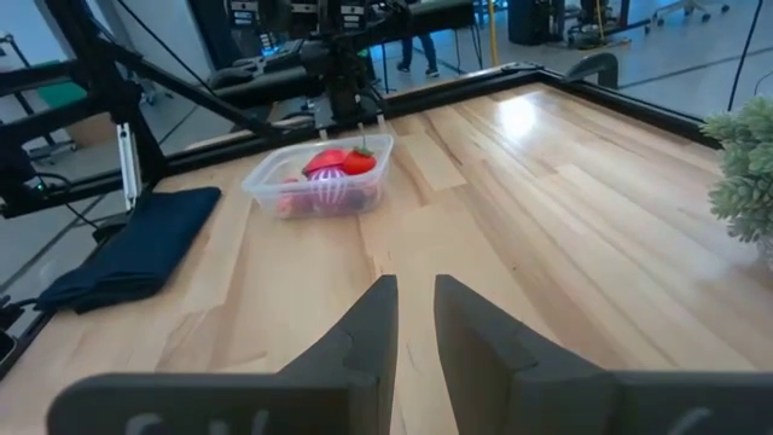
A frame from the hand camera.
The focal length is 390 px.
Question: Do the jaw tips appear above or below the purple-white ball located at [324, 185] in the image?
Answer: Below

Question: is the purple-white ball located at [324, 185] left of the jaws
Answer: Yes

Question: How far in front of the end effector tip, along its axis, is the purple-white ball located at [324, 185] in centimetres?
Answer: 31.7 cm

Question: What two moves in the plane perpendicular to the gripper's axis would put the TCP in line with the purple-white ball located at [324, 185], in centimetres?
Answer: Left: 7.6 cm and down: 5.9 cm

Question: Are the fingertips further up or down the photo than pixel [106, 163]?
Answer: Down

